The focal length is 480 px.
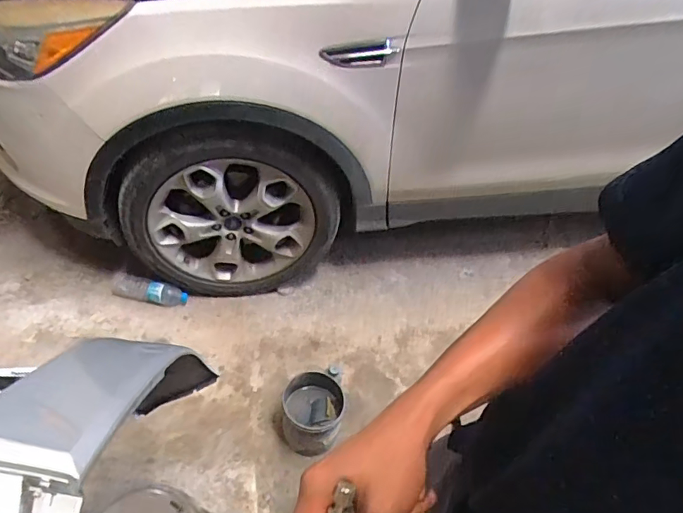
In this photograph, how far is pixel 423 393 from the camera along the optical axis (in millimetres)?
362

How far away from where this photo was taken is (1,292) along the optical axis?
5.402 ft

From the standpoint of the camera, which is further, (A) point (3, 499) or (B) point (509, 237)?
(B) point (509, 237)

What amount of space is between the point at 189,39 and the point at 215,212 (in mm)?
497

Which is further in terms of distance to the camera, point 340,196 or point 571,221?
point 571,221

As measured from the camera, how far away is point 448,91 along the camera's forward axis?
1.367m

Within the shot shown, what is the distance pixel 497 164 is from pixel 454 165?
0.143 meters

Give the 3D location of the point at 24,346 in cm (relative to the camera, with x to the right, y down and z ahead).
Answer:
(-103.9, 29.3, 149.0)

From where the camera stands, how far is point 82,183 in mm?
1340

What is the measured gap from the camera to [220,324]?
5.300 feet

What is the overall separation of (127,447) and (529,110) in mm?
1519

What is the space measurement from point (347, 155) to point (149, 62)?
59.2 cm

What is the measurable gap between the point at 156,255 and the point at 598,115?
1436 millimetres

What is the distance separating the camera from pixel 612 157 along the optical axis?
1.607m

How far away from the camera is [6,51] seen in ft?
3.787

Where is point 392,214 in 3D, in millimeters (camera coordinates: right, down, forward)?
(169, -138, 1626)

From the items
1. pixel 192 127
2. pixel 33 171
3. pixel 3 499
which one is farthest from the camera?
pixel 33 171

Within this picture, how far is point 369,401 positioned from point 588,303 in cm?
126.1

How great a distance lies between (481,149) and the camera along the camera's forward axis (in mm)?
1515

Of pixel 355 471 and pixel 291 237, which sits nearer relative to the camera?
pixel 355 471

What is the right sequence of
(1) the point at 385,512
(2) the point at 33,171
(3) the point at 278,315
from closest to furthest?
(1) the point at 385,512, (2) the point at 33,171, (3) the point at 278,315

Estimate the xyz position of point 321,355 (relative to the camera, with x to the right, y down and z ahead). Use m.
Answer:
(-0.071, 0.339, 1.627)

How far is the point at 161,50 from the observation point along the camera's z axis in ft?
3.956
